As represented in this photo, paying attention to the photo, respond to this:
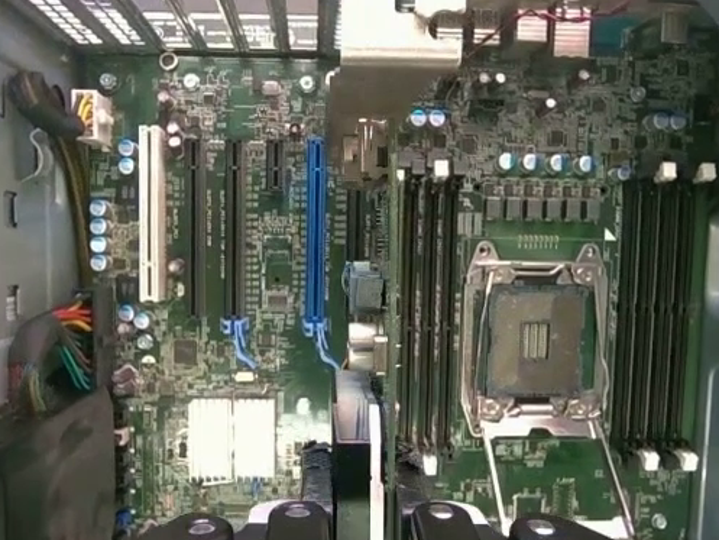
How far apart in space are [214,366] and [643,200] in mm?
238

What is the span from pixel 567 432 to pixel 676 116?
17.1cm

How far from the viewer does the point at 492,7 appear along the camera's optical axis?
0.276 metres

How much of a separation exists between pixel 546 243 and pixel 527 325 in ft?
0.142

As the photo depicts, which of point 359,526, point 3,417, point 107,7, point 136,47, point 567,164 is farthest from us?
point 567,164

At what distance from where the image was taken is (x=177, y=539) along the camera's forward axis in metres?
0.090

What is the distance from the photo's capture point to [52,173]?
26.0 centimetres

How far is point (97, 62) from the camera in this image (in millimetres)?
280

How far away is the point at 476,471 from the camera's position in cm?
30.2

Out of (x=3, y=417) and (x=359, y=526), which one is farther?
(x=3, y=417)

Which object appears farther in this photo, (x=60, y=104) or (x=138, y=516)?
(x=138, y=516)

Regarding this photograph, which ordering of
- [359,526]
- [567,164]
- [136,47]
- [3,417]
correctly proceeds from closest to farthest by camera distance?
[359,526]
[3,417]
[136,47]
[567,164]

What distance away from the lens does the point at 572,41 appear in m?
0.270

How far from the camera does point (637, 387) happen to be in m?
0.304

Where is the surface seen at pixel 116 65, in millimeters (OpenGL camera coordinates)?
(-122, 102, -281)

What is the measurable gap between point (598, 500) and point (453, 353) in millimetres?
115

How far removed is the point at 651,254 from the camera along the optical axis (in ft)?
1.002

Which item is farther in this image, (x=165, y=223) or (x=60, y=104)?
(x=165, y=223)

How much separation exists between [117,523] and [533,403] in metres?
0.228

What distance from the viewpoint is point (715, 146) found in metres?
0.304

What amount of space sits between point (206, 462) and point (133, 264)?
0.109 meters

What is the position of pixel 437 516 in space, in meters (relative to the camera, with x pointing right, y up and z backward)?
(0.014, -0.045, -0.103)

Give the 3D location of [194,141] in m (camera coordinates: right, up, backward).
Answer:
(-0.082, 0.064, -0.280)
